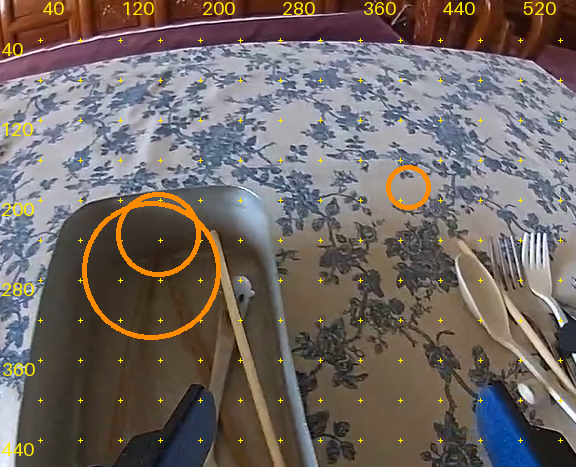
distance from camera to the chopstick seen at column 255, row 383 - 22cm
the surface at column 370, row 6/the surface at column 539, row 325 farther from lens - the surface at column 370, row 6
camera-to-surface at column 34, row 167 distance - 38cm
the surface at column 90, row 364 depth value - 23cm
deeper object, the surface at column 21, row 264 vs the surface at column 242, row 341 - the surface at column 21, row 264
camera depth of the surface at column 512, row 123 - 47cm
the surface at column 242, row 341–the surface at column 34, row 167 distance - 30cm
